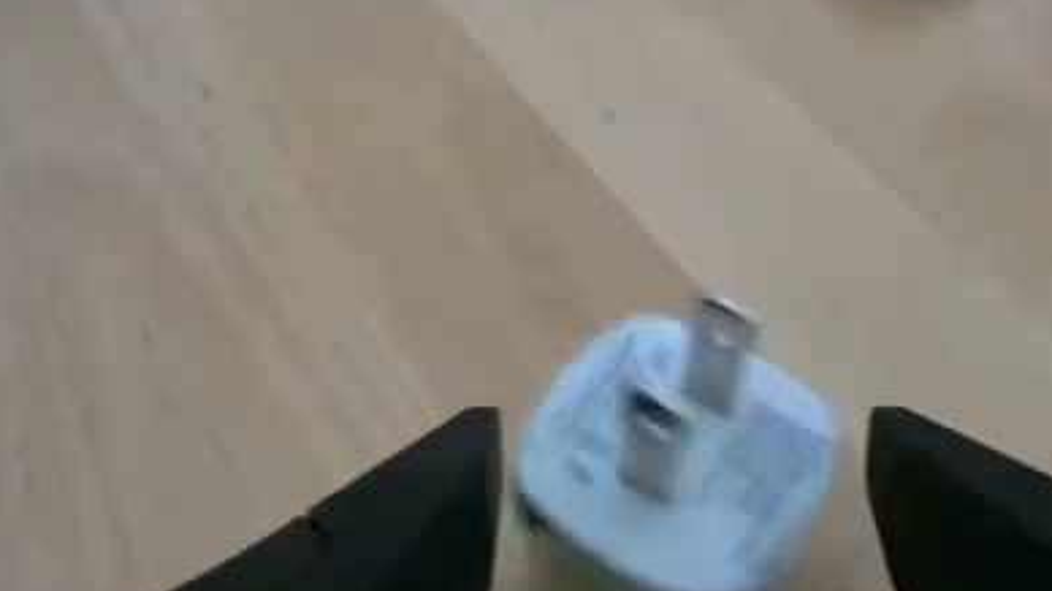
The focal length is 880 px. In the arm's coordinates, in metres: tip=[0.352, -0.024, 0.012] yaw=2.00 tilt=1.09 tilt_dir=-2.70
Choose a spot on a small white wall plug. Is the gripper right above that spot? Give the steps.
Small white wall plug: pixel (673, 497)
Going straight down, the gripper lands at: (682, 441)
Error right in the picture ≈ -0.002 m
Error up in the picture ≈ -0.017 m
Picture right, in the arm's axes = (cos(yaw), sin(yaw)) = (cos(2.00), sin(2.00)) = (-0.416, 0.909)
Picture up, in the arm's axes = (-sin(yaw), cos(yaw)) = (-0.909, -0.416)
Move = error right × picture right + error up × picture up = -0.002 × (-0.416, 0.909) + (-0.017) × (-0.909, -0.416) = (0.016, 0.005) m
Target = tip + move = (0.352, -0.024) + (0.016, 0.005) = (0.368, -0.019) m
Distance to move = √(0.016² + 0.005²) = 0.017 m
Lined up (within 0.02 m)? 0.017 < 0.02, so yes
